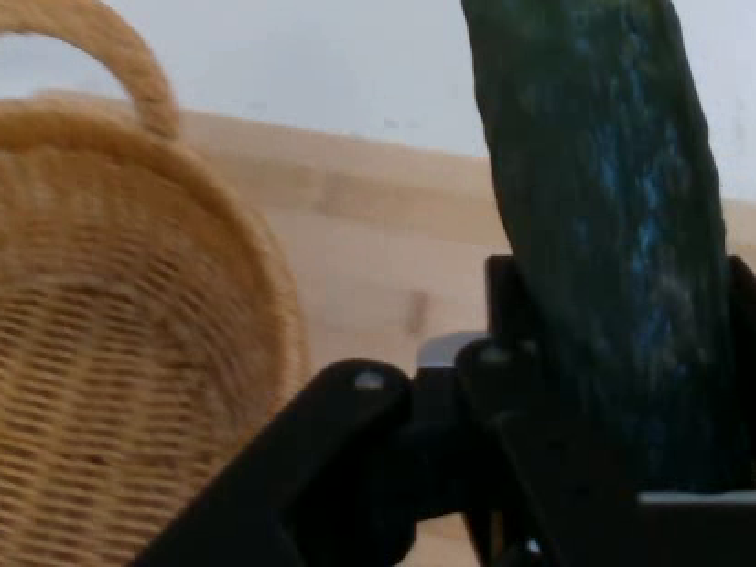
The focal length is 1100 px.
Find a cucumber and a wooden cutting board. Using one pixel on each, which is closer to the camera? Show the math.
Cucumber: pixel (594, 123), depth: about 15.2 cm
Wooden cutting board: pixel (387, 229), depth: about 48.7 cm
Compare the depths: 15.2 < 48.7
Answer: cucumber
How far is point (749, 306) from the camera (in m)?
0.15
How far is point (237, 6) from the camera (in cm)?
59.5
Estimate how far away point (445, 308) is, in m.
0.46
